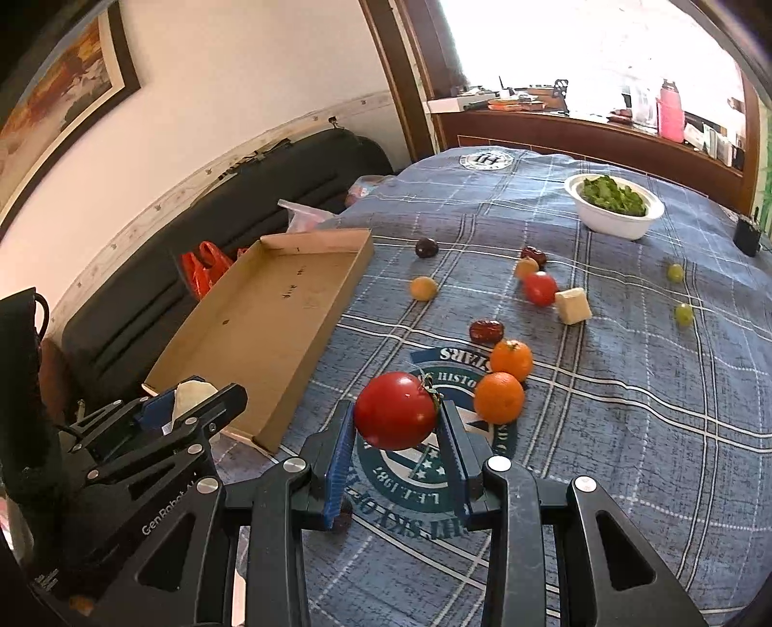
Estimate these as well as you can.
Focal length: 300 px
Looking at the picture, what's the actual width of the red tomato near (395, 412) (cm)? Round it. 3
Which one is more in the foreground, the red tomato near (395, 412) or the red date near (483, 332)? red tomato
Distance of the red tomato near (395, 412) relative to the red date near (483, 332) (cm)? Round it. 16
